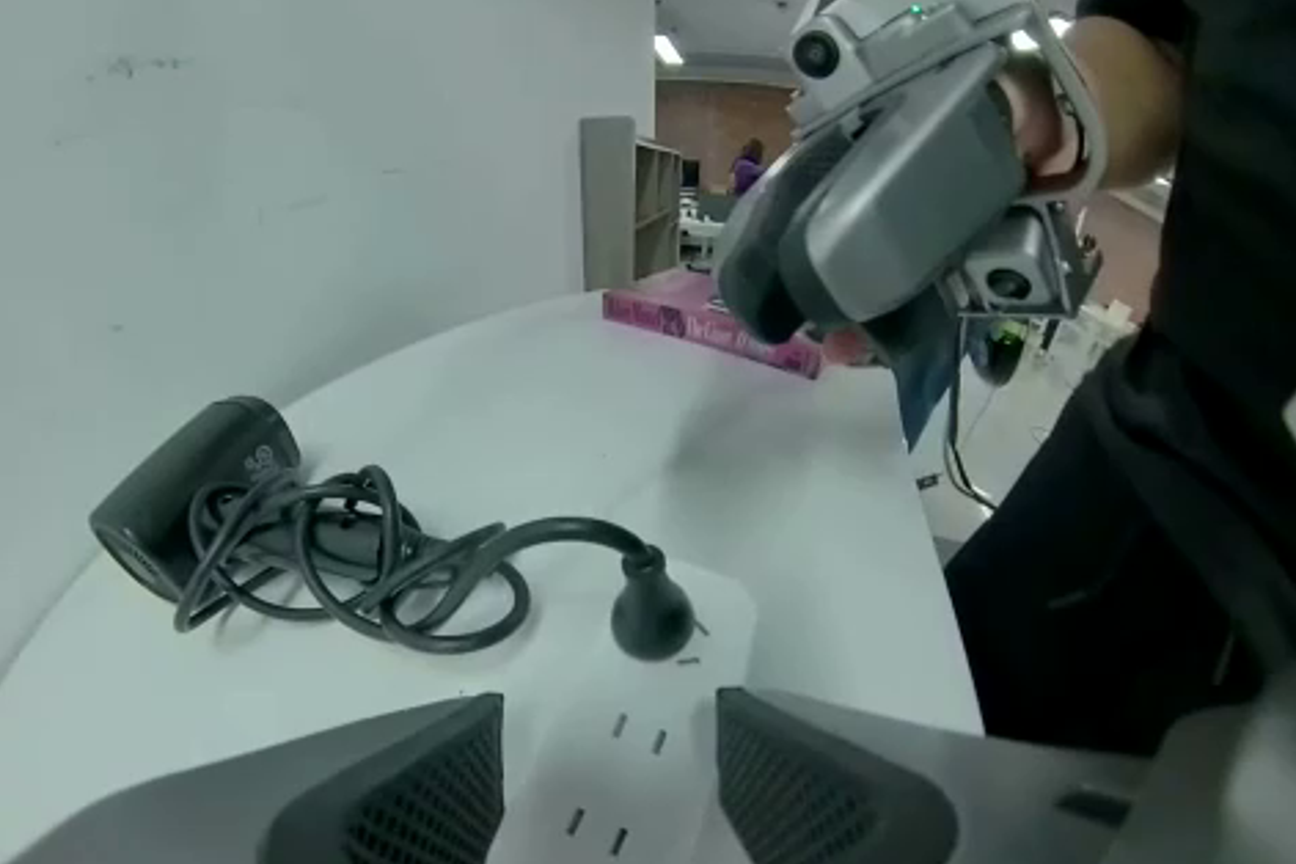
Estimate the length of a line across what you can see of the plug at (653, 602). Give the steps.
Actual span ≈ 2.6 cm
Edge pixels: (611, 624), (680, 589)
Apparent span = √((680 − 611)² + (624 − 589)²) = 77 px
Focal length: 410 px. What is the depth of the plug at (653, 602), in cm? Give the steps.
Depth = focal length × actual span ÷ apparent span = 410 × 2.6 ÷ 77 = 13.8 cm
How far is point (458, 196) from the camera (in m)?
0.52
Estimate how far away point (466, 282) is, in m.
0.60
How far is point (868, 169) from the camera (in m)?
0.06
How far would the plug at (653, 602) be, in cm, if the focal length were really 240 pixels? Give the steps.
Depth = focal length × actual span ÷ apparent span = 240 × 2.6 ÷ 77 = 8.1 cm
